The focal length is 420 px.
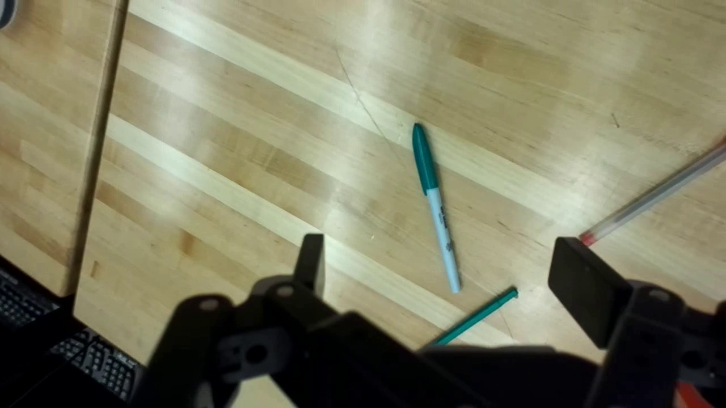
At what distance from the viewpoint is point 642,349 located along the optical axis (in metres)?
0.086

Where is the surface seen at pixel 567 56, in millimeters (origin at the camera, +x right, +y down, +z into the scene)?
(144, -104, 293)

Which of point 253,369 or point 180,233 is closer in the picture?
point 253,369

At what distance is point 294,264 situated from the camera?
1.347ft

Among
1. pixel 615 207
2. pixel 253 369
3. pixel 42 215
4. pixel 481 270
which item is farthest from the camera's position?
pixel 42 215

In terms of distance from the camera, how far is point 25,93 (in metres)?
0.475

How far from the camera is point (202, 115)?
0.405 metres

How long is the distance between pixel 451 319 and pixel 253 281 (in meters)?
0.204

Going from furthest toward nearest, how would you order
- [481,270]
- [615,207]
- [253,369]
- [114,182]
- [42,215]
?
1. [42,215]
2. [114,182]
3. [481,270]
4. [615,207]
5. [253,369]

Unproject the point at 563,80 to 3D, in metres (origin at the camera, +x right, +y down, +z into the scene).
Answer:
(0.143, -0.089, 0.298)

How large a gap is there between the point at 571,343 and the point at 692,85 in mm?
209

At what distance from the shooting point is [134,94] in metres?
0.426

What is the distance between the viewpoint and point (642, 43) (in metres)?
0.277

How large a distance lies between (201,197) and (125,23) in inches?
7.27

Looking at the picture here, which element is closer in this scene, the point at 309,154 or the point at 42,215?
the point at 309,154

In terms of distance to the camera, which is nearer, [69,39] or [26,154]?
[69,39]

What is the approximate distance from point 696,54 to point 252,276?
40.6 cm

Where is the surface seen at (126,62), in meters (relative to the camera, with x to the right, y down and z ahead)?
(-0.238, -0.143, 0.419)

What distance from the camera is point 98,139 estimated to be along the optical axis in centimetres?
45.9

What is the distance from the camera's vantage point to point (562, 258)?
0.496 ft

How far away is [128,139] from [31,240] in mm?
227

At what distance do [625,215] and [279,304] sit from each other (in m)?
0.289

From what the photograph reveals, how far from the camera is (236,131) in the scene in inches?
15.62
